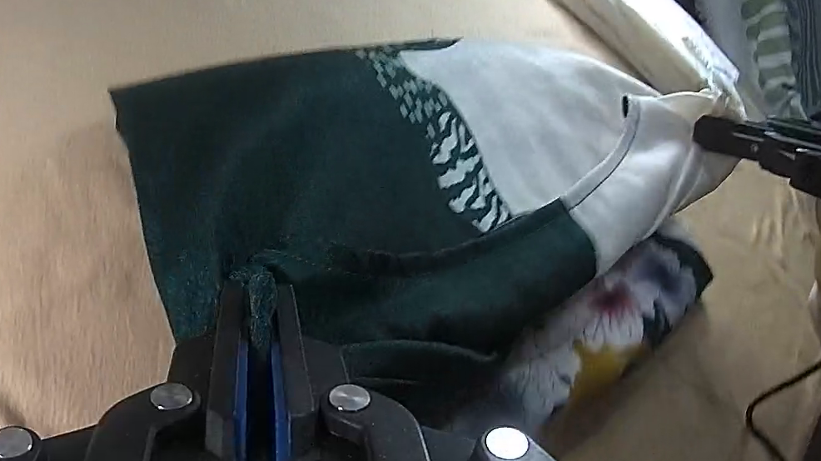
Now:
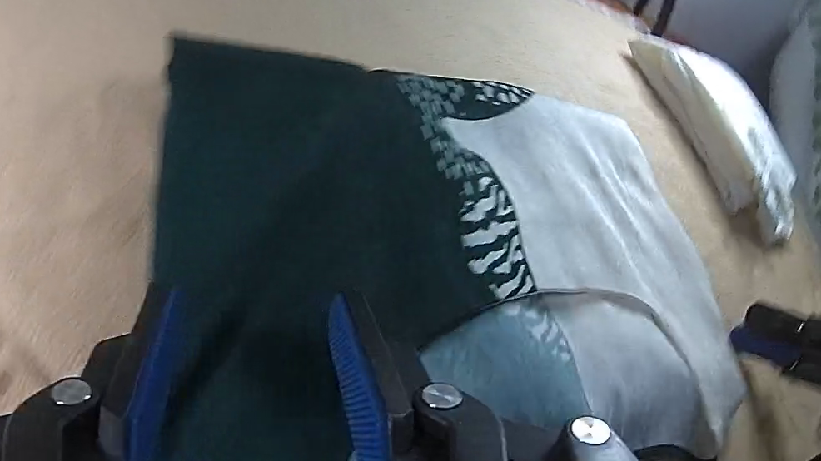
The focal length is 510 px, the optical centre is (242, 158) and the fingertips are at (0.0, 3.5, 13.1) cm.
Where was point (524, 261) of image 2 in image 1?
[494, 192]
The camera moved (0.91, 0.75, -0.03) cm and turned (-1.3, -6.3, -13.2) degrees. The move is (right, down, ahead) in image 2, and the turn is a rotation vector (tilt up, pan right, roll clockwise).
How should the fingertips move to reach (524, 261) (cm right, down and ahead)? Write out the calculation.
Match in image 1: (494, 192)
Lens distortion: too large to triangulate
Depth ~ 18.6 cm
Right of the camera ~ 11.8 cm
Down from the camera ~ 4.3 cm
From the fingertips = (right, down, depth) - fingertips = (11.8, 4.3, 18.6) - (0.0, 3.5, 13.1) = (11.8, 0.8, 5.5) cm
Between the fingers? no
